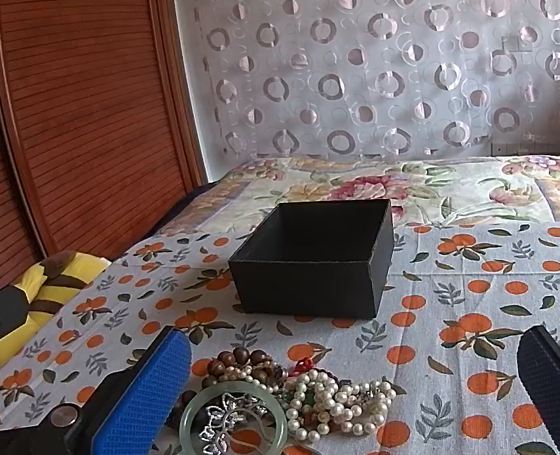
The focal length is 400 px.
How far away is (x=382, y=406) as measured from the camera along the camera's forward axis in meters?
0.23

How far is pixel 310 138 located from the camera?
2.33 metres

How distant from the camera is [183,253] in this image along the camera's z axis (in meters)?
0.53

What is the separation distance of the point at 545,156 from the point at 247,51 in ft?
5.62

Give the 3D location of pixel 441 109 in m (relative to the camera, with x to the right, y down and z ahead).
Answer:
(0.860, -0.645, 1.995)

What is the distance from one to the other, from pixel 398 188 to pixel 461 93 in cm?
106.1

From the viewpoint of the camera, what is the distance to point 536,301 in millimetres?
289

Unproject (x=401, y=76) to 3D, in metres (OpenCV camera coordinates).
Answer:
(0.630, -0.815, 1.994)

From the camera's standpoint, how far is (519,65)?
172.0 cm

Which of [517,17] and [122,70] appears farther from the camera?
[517,17]

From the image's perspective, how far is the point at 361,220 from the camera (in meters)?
0.42

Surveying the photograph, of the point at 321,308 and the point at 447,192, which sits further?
the point at 447,192

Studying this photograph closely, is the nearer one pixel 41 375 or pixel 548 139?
pixel 41 375

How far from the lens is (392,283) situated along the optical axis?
1.207 feet

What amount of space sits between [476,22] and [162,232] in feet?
5.93

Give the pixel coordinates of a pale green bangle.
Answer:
(234, 439)

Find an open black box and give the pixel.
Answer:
[314,259]

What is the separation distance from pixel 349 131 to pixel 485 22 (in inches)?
38.72

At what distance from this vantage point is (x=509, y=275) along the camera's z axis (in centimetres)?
33.2
